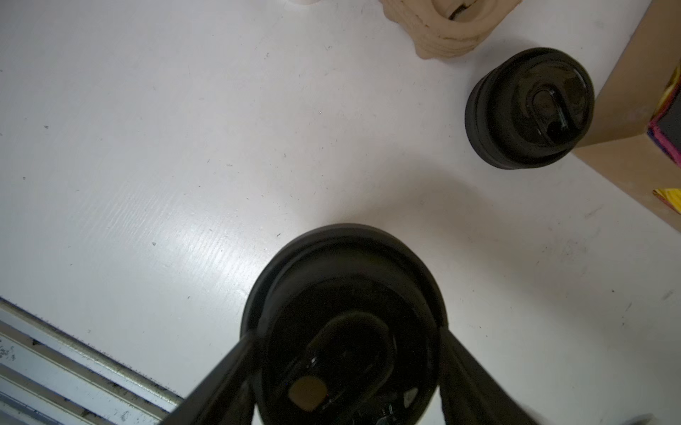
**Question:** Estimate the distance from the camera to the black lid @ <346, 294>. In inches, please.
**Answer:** 3.3 inches.

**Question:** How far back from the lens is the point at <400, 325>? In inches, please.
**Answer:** 3.4 inches.

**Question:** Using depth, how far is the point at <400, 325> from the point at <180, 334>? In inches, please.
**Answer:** 8.6 inches.

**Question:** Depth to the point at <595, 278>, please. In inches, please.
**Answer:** 9.4 inches.

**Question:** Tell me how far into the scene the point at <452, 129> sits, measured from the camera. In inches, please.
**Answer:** 8.8 inches.

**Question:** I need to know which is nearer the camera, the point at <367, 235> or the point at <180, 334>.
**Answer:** The point at <367, 235>.

